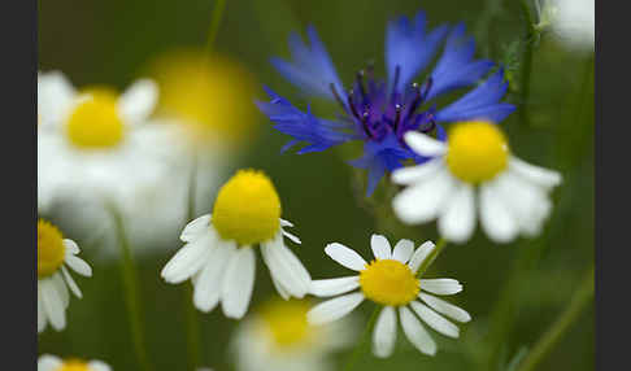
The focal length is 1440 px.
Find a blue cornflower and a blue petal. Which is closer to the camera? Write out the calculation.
Blue cornflower: at (390, 95), depth ≈ 22.5 cm
Blue petal: at (304, 125), depth ≈ 19.1 cm
Depths: 19.1 < 22.5
Answer: blue petal
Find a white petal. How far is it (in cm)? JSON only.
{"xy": [238, 283], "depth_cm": 17.1}
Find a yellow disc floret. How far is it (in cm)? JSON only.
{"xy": [247, 209], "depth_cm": 17.2}
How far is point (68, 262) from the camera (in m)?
0.182
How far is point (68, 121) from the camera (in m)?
0.207
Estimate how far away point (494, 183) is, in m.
0.158
